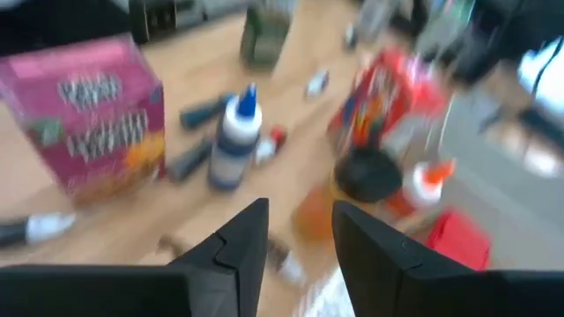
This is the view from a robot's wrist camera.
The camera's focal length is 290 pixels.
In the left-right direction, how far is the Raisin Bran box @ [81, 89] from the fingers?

11.9 centimetres left

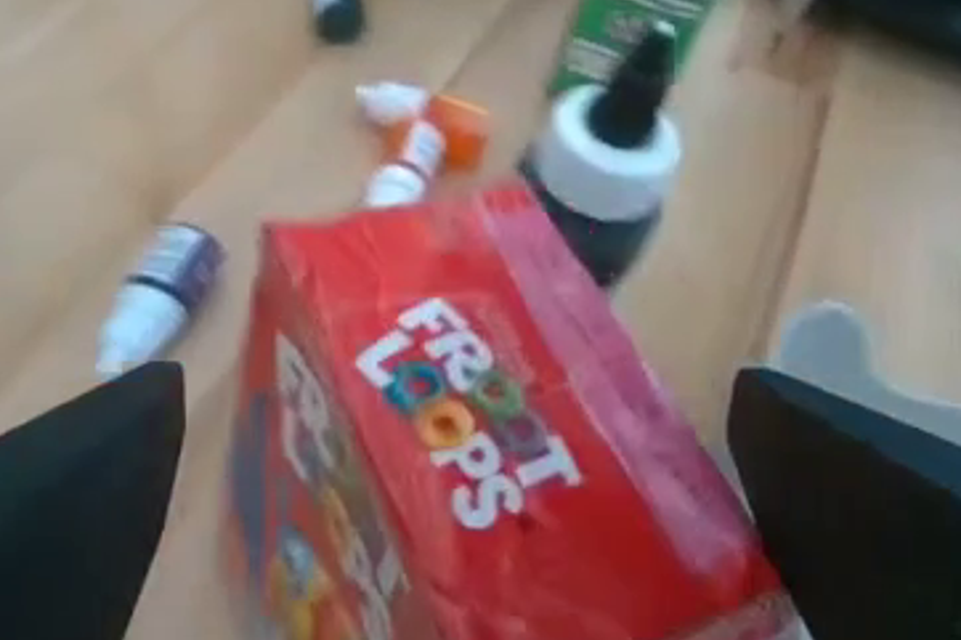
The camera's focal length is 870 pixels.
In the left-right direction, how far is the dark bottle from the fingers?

3.2 centimetres right

